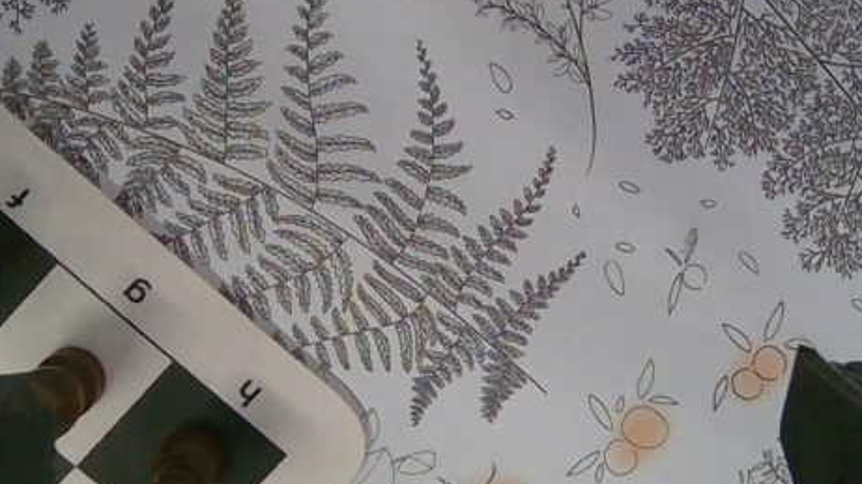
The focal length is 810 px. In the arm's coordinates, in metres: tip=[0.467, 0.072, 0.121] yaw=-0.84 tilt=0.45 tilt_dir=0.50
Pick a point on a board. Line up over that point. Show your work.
Board: at (240, 367)
Where the gripper would land: (395, 260)
Error right in the picture ≈ -0.040 m
Error up in the picture ≈ -0.026 m
Picture right, in the arm's axes = (cos(yaw), sin(yaw)) = (cos(-0.84), sin(-0.84)) = (0.667, -0.745)
Picture up, in the arm's axes = (-sin(yaw), cos(yaw)) = (0.745, 0.667)
Move = error right × picture right + error up × picture up = -0.040 × (0.667, -0.745) + (-0.026) × (0.745, 0.667) = (-0.046, 0.012) m
Target = tip + move = (0.467, 0.072) + (-0.046, 0.012) = (0.421, 0.084) m
Length of the move = √((-0.046)² + 0.012²) = 0.048 m
Lined up to begin with (within 0.02 m)? 0.048 ≥ 0.02, so no
